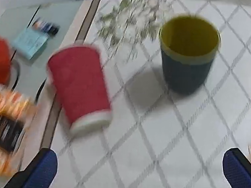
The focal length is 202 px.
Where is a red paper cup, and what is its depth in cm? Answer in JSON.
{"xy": [80, 85], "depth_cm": 25.2}
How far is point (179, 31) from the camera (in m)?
0.240
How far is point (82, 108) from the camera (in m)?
0.244
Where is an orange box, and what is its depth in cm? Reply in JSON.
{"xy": [4, 126], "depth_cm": 25.5}
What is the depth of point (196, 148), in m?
0.262
